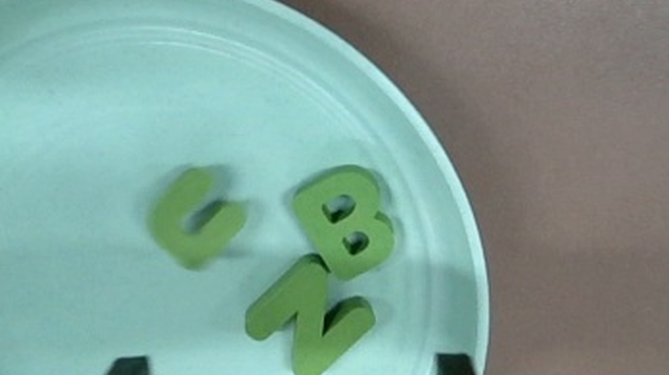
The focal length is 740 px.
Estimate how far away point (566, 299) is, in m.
0.24
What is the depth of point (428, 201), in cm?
21.7
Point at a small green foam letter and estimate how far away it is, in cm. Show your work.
Pixel: (190, 226)
Edge pixels: (167, 191), (223, 246)
Size in the image = √((223 - 167)² + (246 - 191)²) = 78 px
True size ≈ 2.4 cm
Distance from the camera = focal length · true size / size in the image = 740 · 2.4 / 78 = 22.8 cm
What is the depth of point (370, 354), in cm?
23.4
